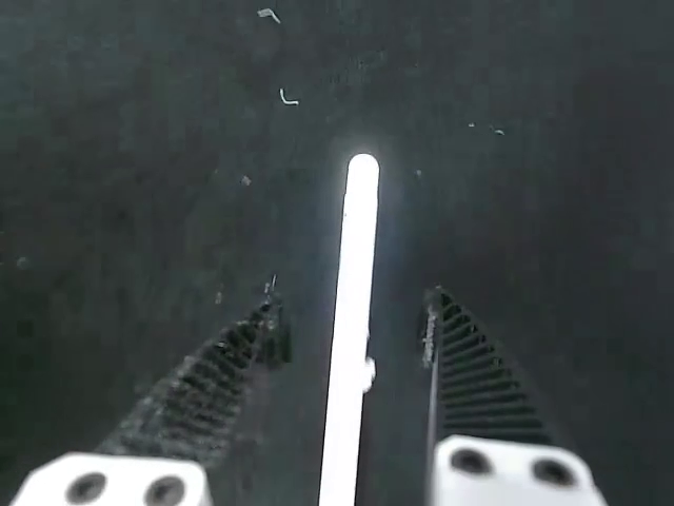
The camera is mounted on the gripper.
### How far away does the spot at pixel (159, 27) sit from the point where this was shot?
Roughly 0.182m.

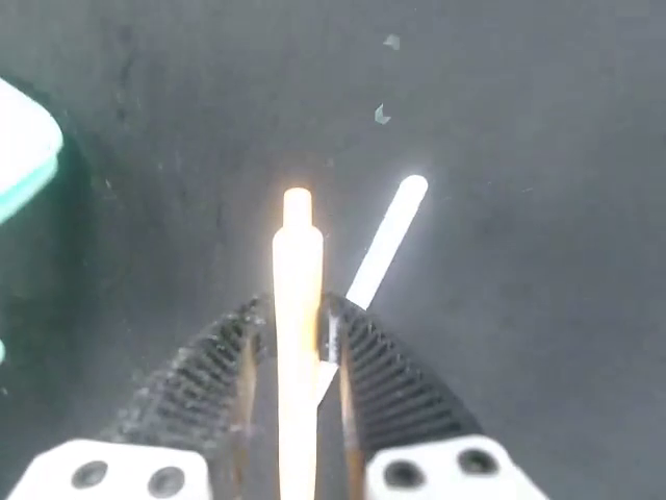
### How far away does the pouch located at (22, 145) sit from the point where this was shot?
Roughly 0.213m.

